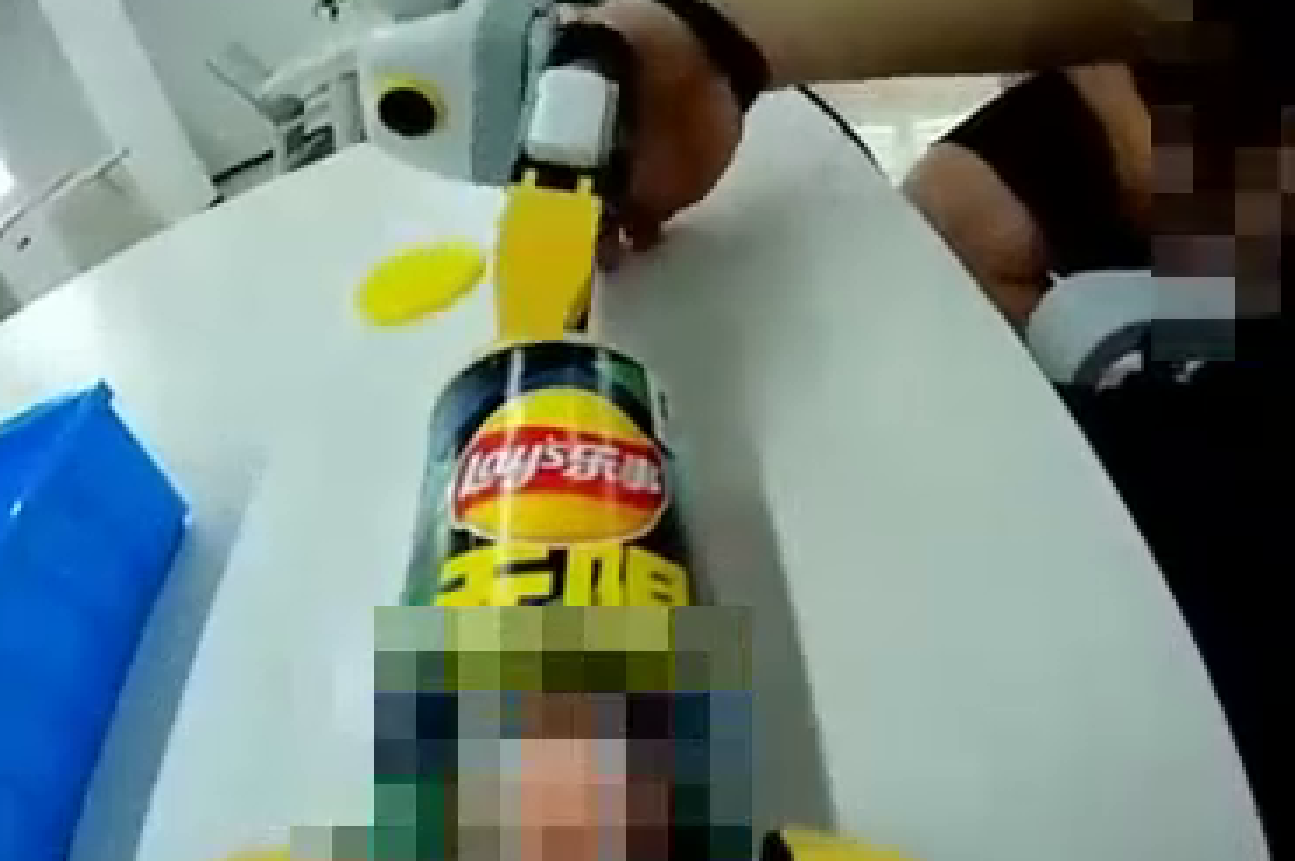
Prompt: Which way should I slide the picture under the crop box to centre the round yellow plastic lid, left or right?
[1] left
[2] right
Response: 2

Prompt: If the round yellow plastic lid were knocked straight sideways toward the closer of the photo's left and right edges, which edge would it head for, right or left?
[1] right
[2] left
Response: 2

